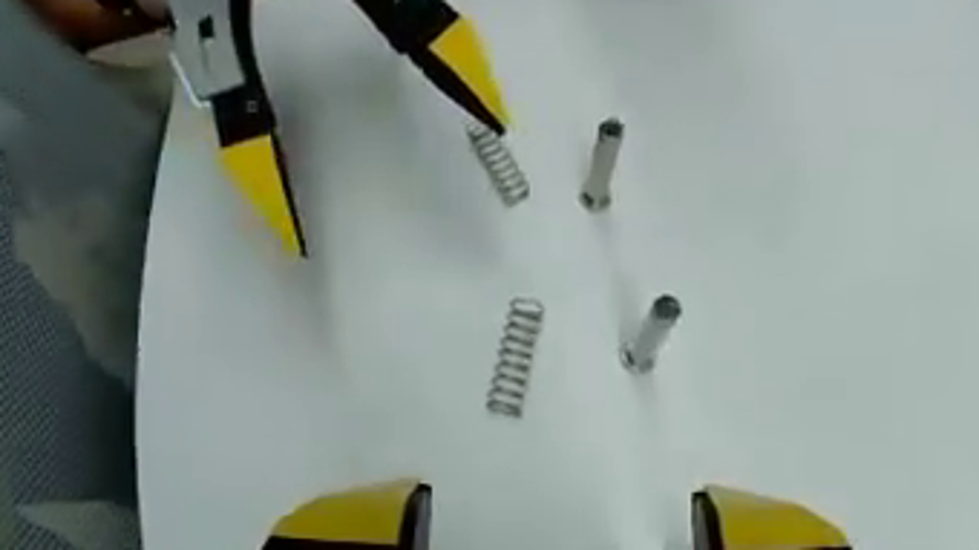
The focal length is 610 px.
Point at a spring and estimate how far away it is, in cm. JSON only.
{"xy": [508, 390], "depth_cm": 26.5}
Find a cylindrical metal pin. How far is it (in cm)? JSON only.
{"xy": [597, 194], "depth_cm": 30.9}
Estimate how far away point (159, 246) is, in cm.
28.5
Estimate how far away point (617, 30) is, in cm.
39.1
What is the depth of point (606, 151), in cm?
27.6
